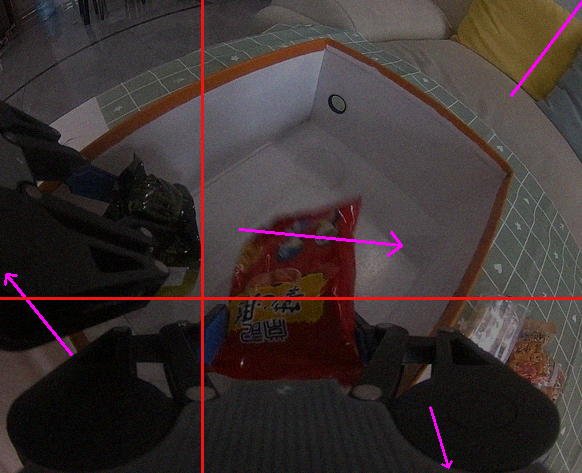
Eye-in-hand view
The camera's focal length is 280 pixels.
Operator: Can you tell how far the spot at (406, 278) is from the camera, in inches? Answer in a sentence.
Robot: The camera is 9.9 inches from the spot at (406, 278).
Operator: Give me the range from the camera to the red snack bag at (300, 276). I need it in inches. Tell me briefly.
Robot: 5.2 inches.
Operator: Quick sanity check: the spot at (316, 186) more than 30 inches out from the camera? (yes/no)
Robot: No.
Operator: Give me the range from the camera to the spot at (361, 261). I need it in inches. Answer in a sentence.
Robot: I'd say 10.0 inches.
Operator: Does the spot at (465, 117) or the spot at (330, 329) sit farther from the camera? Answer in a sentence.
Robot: I'd go with the spot at (465, 117).
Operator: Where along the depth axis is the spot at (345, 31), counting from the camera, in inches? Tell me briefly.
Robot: About 19.5 inches from the camera.
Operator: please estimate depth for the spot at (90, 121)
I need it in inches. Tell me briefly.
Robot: Around 12.0 inches.
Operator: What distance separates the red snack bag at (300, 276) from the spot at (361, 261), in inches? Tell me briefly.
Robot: About 5.4 inches apart.
